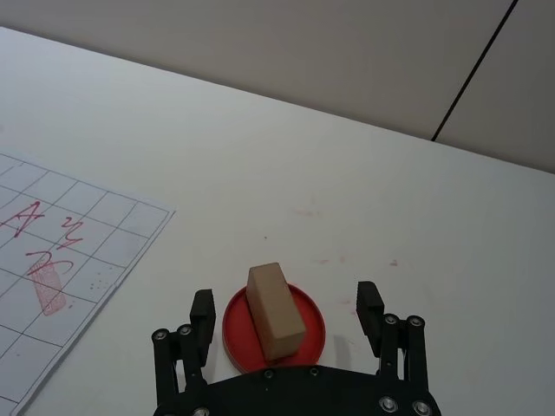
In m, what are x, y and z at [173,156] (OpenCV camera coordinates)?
(-0.095, -0.046, 0.305)

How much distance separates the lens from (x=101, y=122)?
1.027ft

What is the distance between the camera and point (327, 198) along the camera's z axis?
1.025ft

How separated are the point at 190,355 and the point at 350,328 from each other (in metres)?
0.138

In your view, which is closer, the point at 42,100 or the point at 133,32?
the point at 42,100

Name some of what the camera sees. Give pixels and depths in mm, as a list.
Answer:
- stamp (275, 310): 200 mm

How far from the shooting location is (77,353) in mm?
199

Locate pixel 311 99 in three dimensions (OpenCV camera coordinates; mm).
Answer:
(44, -147, 460)

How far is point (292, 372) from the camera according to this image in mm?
112

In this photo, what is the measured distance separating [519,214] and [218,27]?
399mm

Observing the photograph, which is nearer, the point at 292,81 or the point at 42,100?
the point at 42,100

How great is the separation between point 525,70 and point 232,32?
0.357 metres

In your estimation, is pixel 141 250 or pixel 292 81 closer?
pixel 141 250

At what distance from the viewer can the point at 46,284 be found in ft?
0.716

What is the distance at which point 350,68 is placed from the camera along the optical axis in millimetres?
428

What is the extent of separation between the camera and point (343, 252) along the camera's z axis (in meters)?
0.282

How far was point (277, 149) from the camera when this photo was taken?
0.337 meters

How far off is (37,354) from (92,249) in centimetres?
7.1
